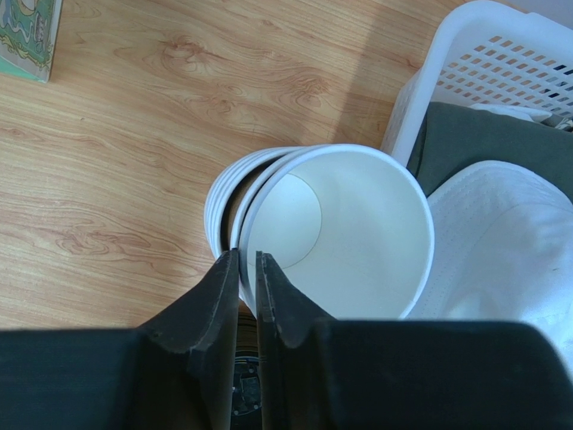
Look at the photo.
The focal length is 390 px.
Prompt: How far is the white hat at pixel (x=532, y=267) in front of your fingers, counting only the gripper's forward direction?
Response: 3.0 cm

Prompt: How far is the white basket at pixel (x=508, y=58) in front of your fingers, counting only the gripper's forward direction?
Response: 20.8 cm

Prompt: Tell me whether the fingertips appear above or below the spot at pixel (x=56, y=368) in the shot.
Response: above

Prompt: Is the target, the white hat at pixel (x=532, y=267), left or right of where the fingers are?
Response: right

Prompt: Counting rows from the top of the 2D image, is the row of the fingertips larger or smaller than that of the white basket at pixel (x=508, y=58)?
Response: larger

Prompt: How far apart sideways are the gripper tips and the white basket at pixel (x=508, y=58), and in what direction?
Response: right: 20.8 cm

